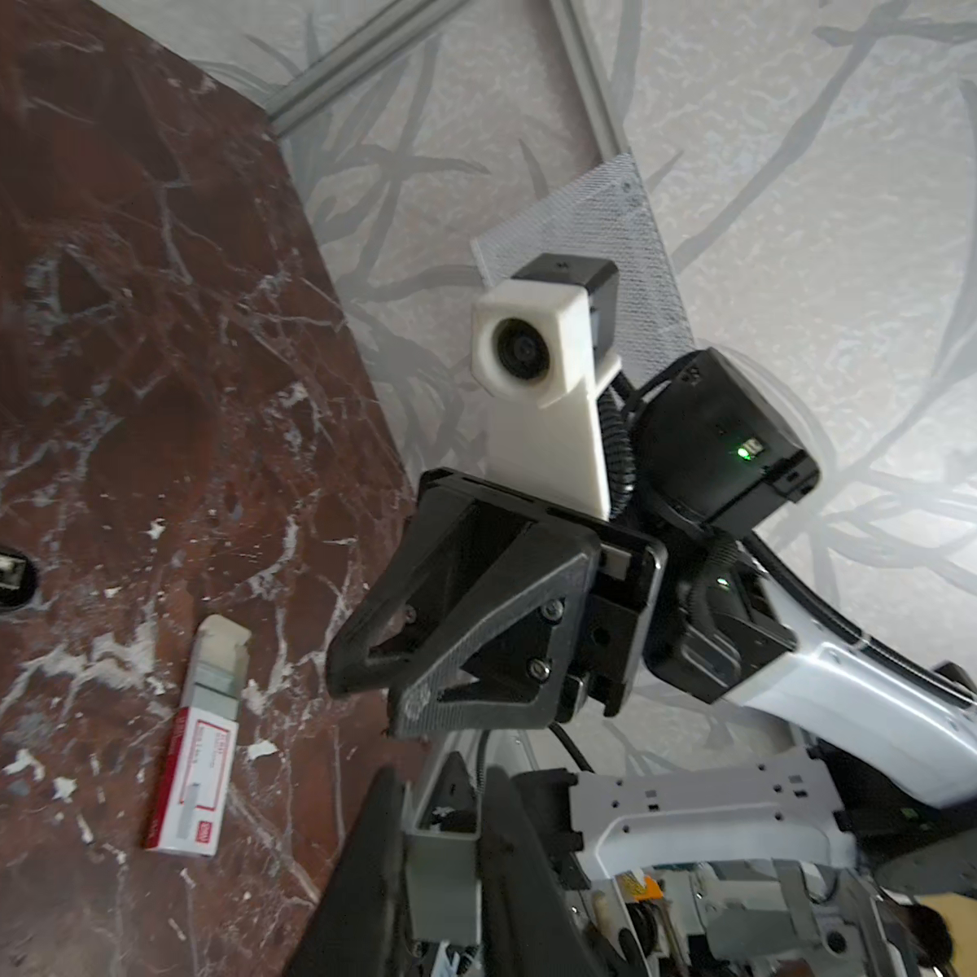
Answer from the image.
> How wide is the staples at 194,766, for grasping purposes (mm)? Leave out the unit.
41
